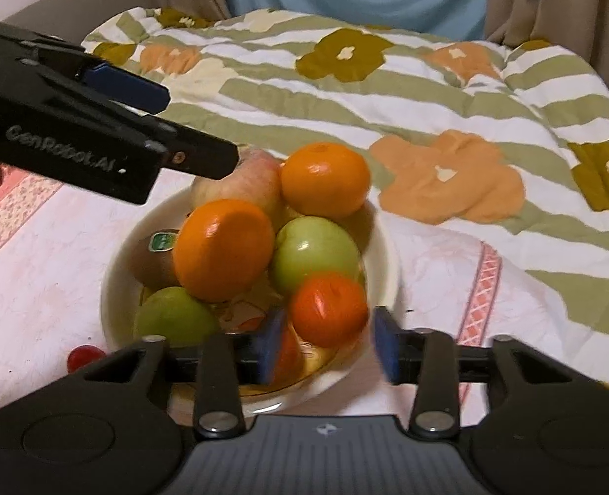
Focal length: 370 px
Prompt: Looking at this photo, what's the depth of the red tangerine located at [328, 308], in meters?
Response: 0.135 m or so.

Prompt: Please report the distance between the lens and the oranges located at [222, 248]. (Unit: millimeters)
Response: Approximately 183 mm.

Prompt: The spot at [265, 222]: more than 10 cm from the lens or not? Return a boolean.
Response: true

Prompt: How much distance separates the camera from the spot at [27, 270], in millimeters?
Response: 293 mm from the camera.

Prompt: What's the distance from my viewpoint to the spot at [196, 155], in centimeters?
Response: I'd estimate 13.9 cm.

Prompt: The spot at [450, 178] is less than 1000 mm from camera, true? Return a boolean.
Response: true

